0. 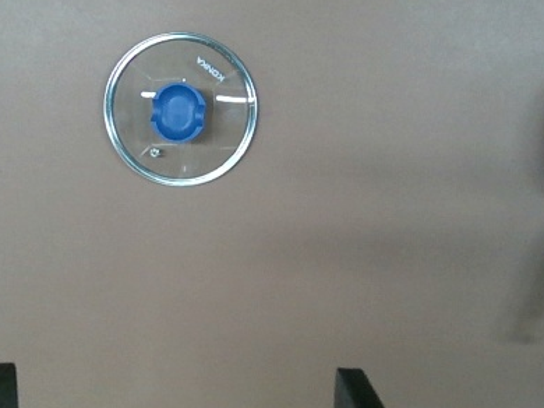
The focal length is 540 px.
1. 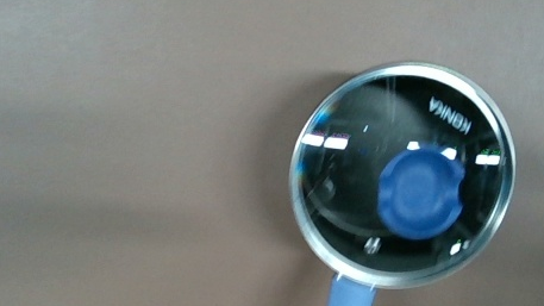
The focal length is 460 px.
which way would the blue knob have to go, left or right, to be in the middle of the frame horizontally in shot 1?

Left

